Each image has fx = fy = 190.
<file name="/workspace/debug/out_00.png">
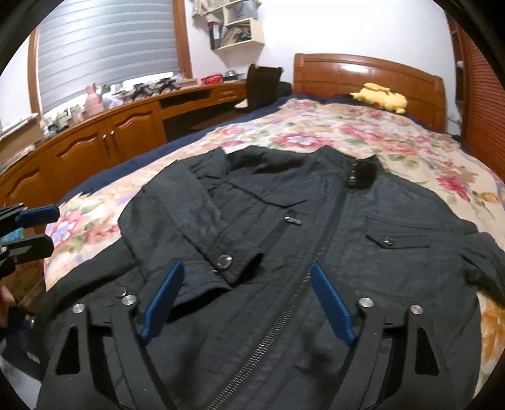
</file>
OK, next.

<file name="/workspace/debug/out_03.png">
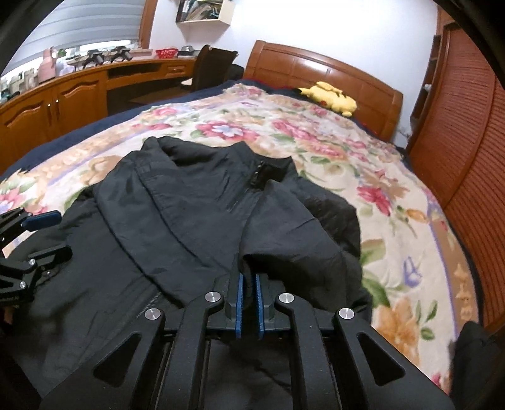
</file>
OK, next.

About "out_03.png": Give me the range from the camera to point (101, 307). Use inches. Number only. 5.9
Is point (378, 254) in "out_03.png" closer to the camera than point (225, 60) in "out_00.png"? yes
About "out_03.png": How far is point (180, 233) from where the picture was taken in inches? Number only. 10.4
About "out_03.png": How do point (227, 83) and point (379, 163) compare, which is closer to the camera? point (379, 163)
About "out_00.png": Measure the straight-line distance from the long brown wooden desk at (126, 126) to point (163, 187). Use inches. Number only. 37.6
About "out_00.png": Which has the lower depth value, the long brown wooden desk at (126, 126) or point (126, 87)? long brown wooden desk at (126, 126)
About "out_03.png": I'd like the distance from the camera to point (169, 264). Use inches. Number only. 8.9
